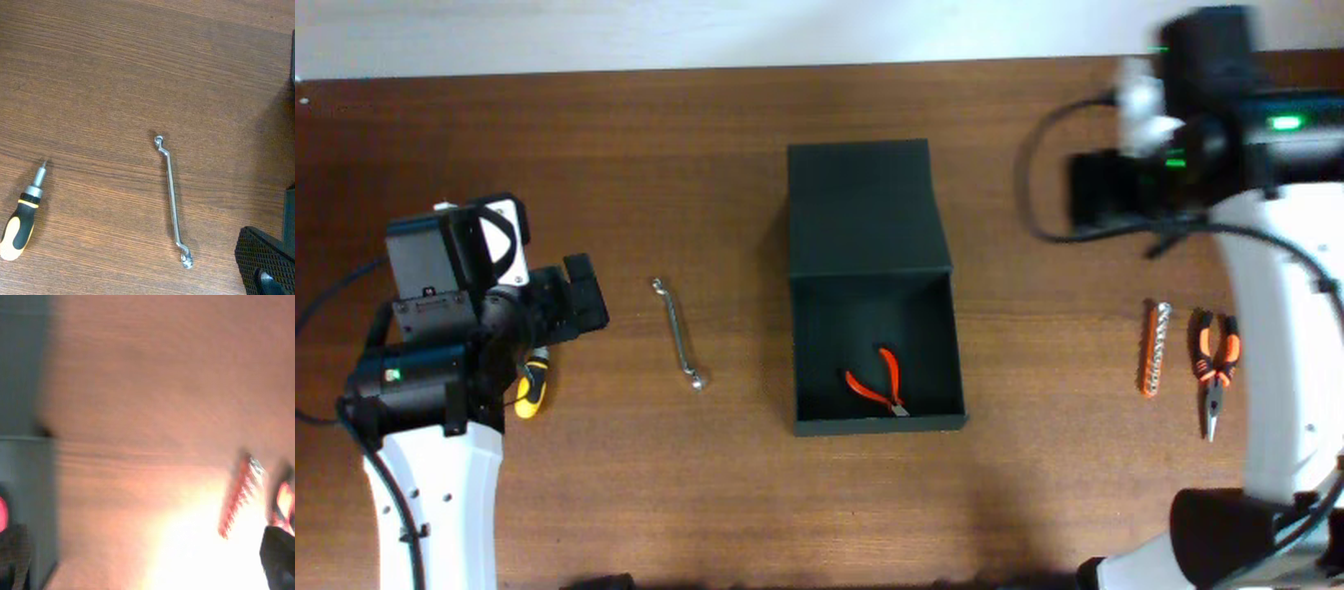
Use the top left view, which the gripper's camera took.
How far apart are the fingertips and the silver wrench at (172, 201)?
~24.8cm

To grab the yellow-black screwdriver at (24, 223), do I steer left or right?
left

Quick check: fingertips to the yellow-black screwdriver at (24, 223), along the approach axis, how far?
~16.1cm

